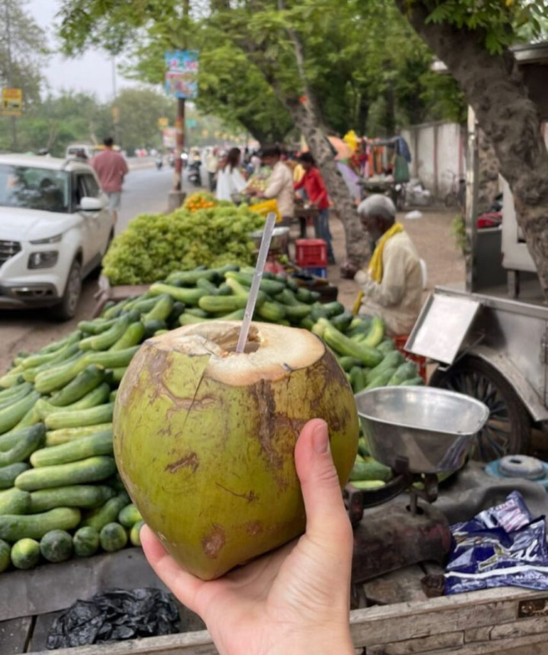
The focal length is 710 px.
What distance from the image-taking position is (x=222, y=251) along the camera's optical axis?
7945 mm

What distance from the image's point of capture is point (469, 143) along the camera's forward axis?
432cm

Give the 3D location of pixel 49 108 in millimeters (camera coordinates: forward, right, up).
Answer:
(39031, -12388, 12088)

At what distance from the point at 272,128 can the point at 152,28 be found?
2502 cm

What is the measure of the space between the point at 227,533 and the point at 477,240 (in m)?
3.92

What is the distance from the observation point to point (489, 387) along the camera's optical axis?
4430mm

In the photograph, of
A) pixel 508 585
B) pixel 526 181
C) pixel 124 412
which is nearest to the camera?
pixel 124 412

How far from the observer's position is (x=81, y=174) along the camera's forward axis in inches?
388

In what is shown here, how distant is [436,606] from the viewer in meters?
2.38

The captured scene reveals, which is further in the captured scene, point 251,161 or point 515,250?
point 251,161

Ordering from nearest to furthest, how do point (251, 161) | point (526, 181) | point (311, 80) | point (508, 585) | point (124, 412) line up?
point (124, 412)
point (508, 585)
point (526, 181)
point (311, 80)
point (251, 161)

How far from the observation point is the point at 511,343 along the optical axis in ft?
13.9

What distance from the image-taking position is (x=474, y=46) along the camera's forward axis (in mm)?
3350

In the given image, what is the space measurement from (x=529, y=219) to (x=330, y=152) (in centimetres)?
827

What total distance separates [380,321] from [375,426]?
2.49 meters

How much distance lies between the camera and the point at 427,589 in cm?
260

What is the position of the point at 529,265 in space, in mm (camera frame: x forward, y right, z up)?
(4176, 1507, 364)

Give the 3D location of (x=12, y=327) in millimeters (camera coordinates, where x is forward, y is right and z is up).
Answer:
(8648, -3198, 4)

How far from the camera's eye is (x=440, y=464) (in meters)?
2.55

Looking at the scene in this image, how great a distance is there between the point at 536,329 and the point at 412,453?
1827 millimetres

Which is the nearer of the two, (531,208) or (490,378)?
(531,208)

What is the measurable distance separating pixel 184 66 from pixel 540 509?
1016cm
